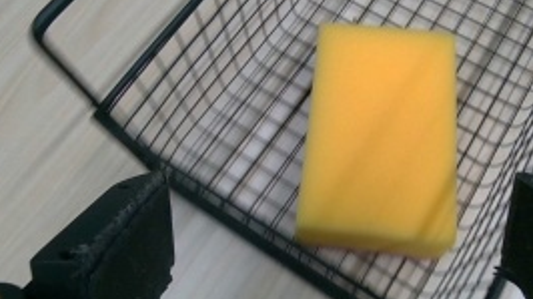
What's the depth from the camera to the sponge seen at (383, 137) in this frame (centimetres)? 20.1 cm
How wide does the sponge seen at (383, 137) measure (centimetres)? 6.8 cm
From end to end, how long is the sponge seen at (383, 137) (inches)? 4.4 in
